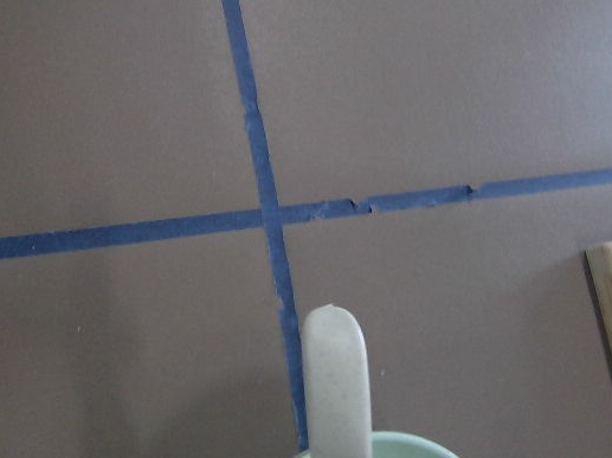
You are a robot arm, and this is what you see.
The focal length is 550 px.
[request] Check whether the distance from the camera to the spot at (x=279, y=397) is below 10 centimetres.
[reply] Nope
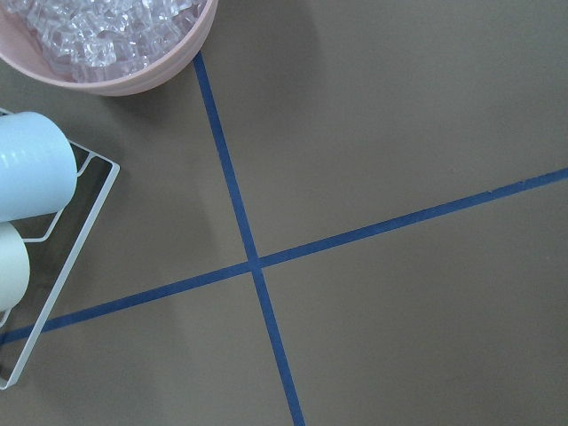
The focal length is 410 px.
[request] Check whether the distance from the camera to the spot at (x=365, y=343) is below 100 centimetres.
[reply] Yep
